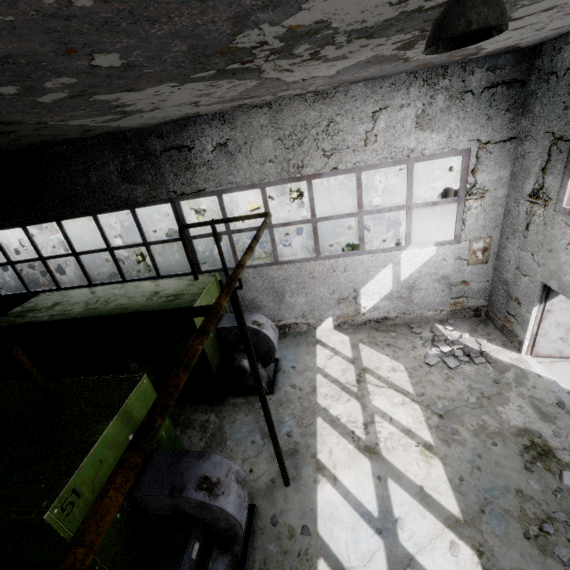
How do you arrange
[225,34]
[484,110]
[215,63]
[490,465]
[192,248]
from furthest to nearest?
[192,248] → [484,110] → [490,465] → [215,63] → [225,34]

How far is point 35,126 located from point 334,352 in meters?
8.42

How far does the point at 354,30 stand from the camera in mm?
2980

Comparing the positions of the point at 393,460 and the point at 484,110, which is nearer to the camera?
the point at 393,460

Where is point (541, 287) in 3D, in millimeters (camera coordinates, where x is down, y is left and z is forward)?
(52, -5952, 6625)

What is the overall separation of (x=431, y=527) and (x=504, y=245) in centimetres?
691

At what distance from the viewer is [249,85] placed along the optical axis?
4645 millimetres

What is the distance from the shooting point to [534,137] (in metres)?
6.27

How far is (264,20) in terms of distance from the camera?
2312 mm

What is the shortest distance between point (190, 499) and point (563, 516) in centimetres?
583

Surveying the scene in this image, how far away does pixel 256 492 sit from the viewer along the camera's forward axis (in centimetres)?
563

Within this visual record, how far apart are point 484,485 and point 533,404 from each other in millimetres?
2429

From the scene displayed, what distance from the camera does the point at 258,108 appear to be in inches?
277

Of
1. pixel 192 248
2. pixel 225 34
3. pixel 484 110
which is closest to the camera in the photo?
pixel 225 34

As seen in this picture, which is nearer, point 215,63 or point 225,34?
point 225,34

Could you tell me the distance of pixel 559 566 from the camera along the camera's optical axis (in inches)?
161

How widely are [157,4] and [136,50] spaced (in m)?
0.82

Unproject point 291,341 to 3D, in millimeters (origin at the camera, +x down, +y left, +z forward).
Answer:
(1912, -226, 9633)

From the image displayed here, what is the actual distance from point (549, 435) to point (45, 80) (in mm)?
9476

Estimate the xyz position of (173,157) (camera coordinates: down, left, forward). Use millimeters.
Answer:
(-3481, 3044, 7762)

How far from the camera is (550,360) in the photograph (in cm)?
734

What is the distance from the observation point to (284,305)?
9625 mm

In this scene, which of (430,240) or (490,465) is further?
(430,240)
